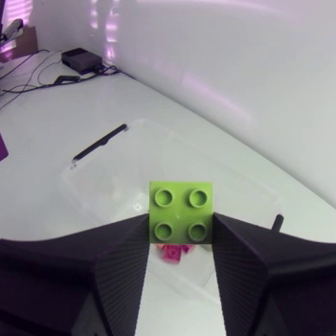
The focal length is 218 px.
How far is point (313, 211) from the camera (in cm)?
50.2
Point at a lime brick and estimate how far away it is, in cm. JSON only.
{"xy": [180, 207], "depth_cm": 10.1}
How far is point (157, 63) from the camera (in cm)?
73.1
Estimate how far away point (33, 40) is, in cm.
143.1
